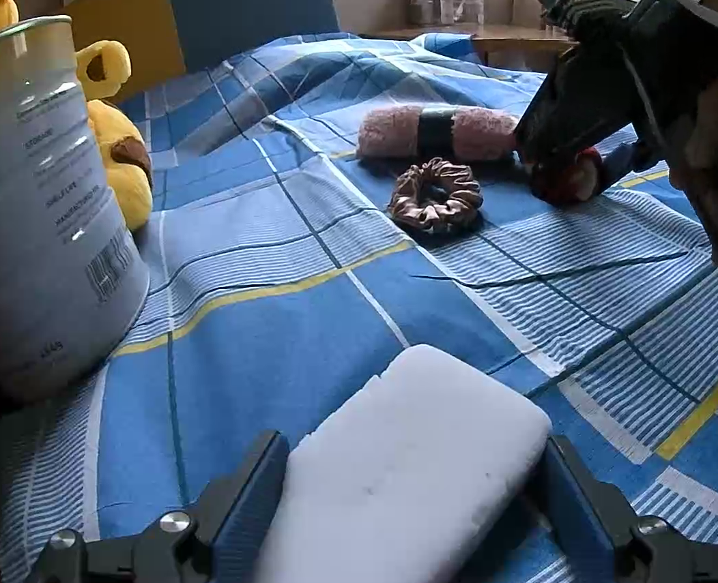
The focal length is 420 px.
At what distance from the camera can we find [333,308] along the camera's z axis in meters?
0.185

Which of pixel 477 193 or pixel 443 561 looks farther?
pixel 477 193

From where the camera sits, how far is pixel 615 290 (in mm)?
168

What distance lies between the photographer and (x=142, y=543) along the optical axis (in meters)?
0.062

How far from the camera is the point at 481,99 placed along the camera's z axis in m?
0.430

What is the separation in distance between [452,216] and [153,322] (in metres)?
0.168

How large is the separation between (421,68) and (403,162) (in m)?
0.261

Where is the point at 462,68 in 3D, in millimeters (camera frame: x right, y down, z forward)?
(134, -318, 519)

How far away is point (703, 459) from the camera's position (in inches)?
3.73

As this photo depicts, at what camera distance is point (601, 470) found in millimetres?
104

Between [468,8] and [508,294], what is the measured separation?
4.755ft

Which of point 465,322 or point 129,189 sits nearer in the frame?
point 465,322

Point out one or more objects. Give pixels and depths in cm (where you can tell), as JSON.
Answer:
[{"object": "white sponge block", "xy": [404, 506], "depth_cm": 9.1}, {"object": "yellow plush toy", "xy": [110, 152], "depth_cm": 25.0}, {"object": "large white tub", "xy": [8, 206]}, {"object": "blue checked bedspread", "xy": [295, 343], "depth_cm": 17.0}]

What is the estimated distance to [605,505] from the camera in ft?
0.222

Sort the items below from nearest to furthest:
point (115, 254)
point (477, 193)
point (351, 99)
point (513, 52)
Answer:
point (115, 254) → point (477, 193) → point (351, 99) → point (513, 52)

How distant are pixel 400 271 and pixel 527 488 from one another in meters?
0.122

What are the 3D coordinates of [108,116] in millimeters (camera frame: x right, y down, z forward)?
(-199, -139, 265)

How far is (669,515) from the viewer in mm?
84
